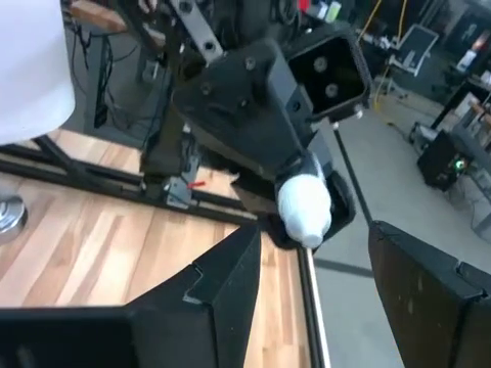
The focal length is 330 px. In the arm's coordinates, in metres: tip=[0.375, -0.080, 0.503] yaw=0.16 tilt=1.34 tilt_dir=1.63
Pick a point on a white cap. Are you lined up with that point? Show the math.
White cap: pixel (303, 197)
Spot straight below the gripper: (322, 238)
Offset right in the image: about -0.010 m
Offset up in the image: about 0.006 m
Image right, in the arm's axes = (cos(yaw), sin(yaw)) = (cos(0.16), sin(0.16)) = (0.987, 0.159)
Image up, in the arm's axes = (-sin(yaw), cos(yaw)) = (-0.159, 0.987)
Move = offset right * image right + offset up * image up = -0.010 * (0.987, 0.159) + 0.006 * (-0.159, 0.987) = (-0.011, 0.004) m
New position = tip + move = (0.375, -0.080) + (-0.011, 0.004) = (0.364, -0.076) m
Distance to move = sqrt((-0.011)^2 + 0.004^2) = 0.012 m
Lined up (within 0.02 m)? 0.012 < 0.02, so yes
